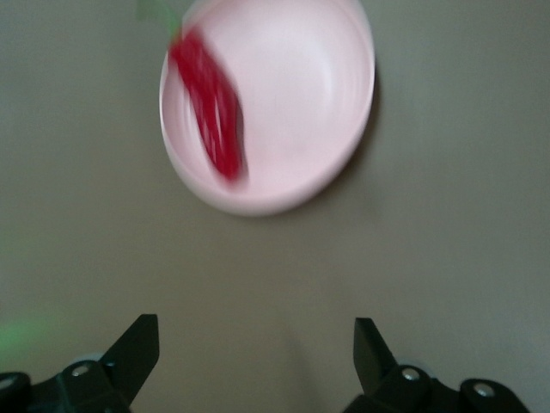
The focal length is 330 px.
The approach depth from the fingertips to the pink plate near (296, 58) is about 14 cm.
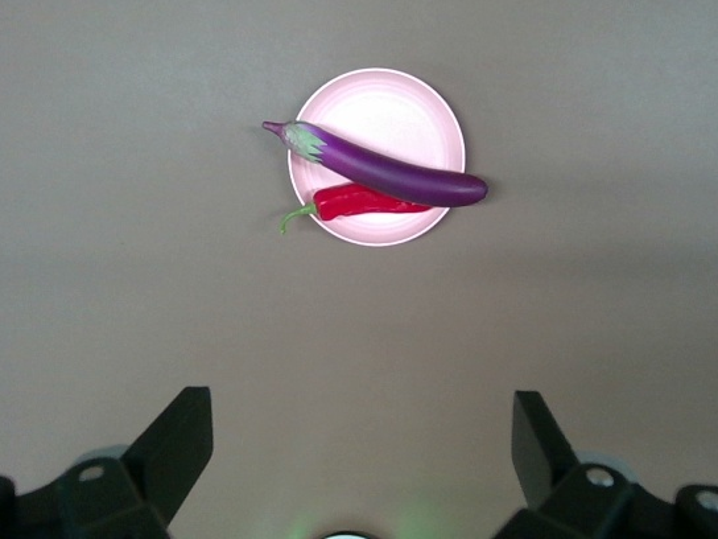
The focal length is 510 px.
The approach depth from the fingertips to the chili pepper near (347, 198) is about 41 cm.
